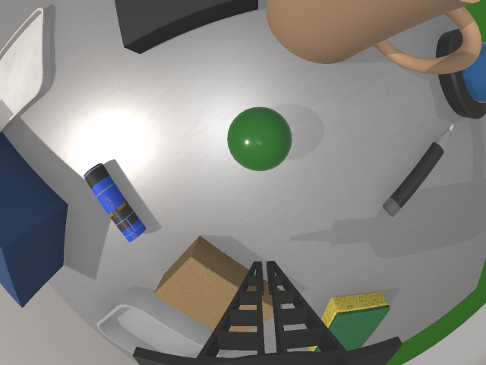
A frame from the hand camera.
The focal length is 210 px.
(1) Distance of the marker from the gripper fingertips?
a) 26 cm
b) 47 cm
c) 15 cm
d) 8 cm
Solution: c
(2) distance from fingertips to the tray near x=149, y=331?
a) 16 cm
b) 35 cm
c) 11 cm
d) 24 cm
Solution: d
(3) Relative to the claw's center line in the wrist camera, how far up or down is the tray near x=33, y=71?
a) 18 cm down
b) 18 cm up
Solution: b
(4) The battery — left of the gripper or not?
a) No
b) Yes
Solution: b
